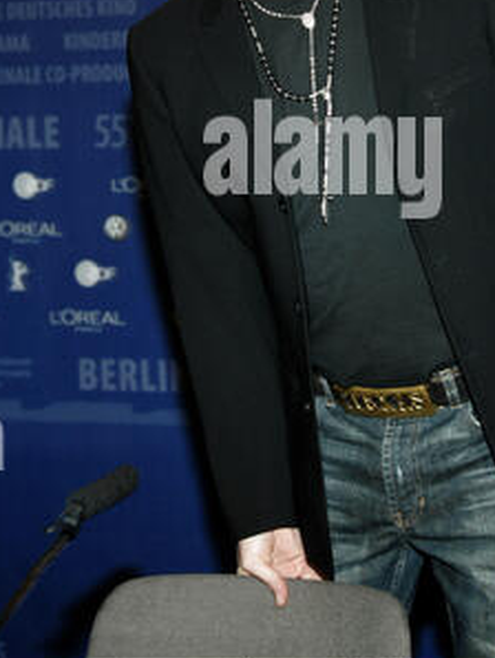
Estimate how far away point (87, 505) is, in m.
1.619
